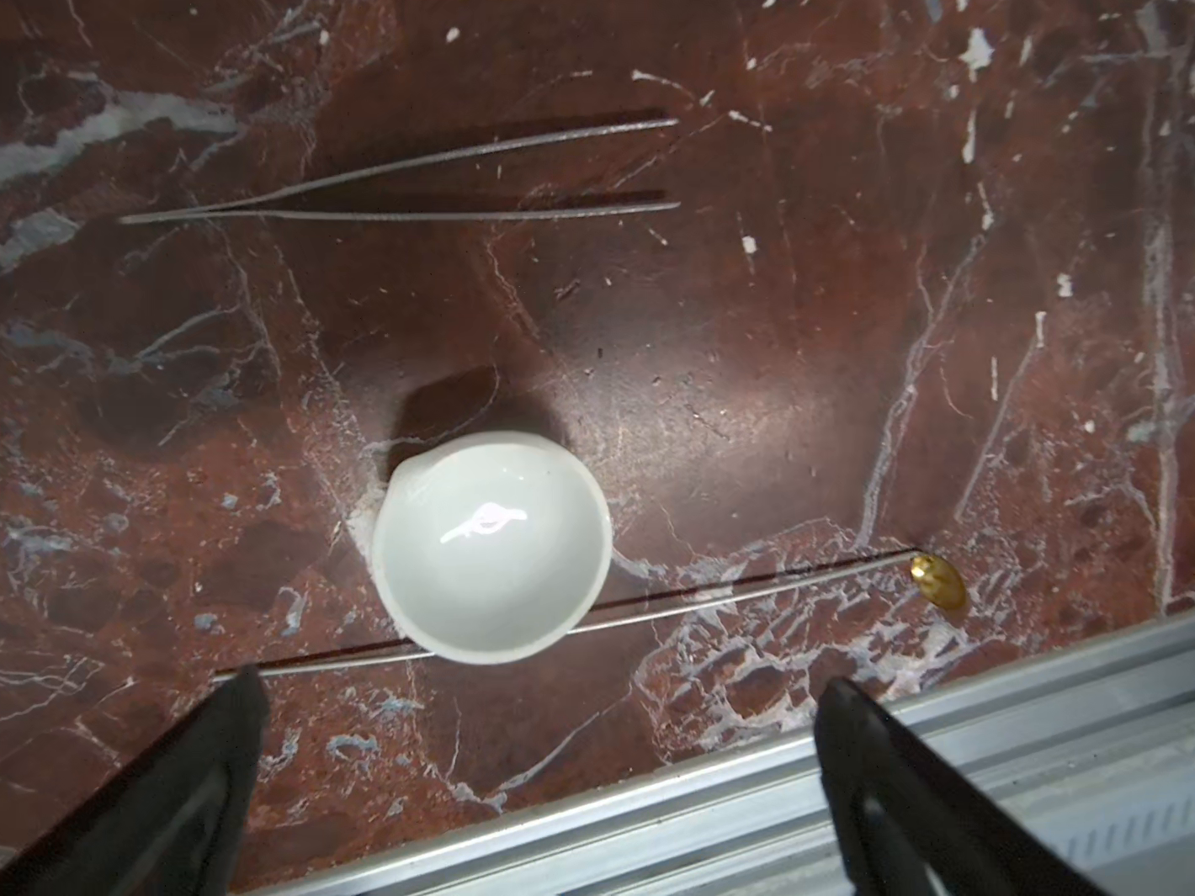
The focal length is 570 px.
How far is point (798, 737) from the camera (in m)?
0.226
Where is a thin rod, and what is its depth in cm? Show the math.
Location: (660, 123)
Endpoints: (120, 221), (667, 117)
Apparent span = √((667 - 120)² + (221 - 117)²) = 557 px
Physical span ≈ 13.7 cm
Distance = focal length × physical span / apparent span = 570 × 13.7 / 557 = 14.0 cm
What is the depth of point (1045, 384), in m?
0.201
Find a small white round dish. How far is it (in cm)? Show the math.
Location: (491, 540)
Endpoints: (372, 547), (610, 547)
Apparent span = 610 - 372 = 238 px
Physical span ≈ 6.5 cm
Distance = focal length × physical span / apparent span = 570 × 6.5 / 238 = 15.6 cm
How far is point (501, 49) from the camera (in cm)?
14.4
